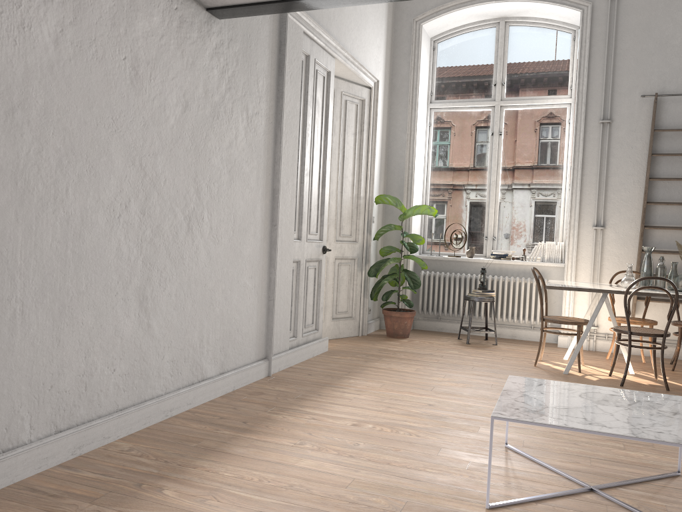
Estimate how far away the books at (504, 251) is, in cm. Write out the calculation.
Edge pixels: (491, 251), (515, 252)
Physical size ≈ 29.1 cm
Size in pixels = √((515 - 491)² + (252 - 251)²) = 24 px
Focal length ≈ 590 px
Depth = focal length · physical size / size in pixels = 590 · 29.1 / 24 = 715.4 cm
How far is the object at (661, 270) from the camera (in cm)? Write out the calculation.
Edge pixels: (662, 255), (659, 287)
Physical size ≈ 28.3 cm
Size in pixels = √((662 - 659)² + (287 - 255)²) = 32 px
Depth = focal length · physical size / size in pixels = 590 · 28.3 / 32 = 521.8 cm
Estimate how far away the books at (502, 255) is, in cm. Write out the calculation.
Edge pixels: (490, 255), (511, 256)
Physical size ≈ 25.6 cm
Size in pixels = √((511 - 490)² + (256 - 255)²) = 21 px
Depth = focal length · physical size / size in pixels = 590 · 25.6 / 21 = 719.2 cm
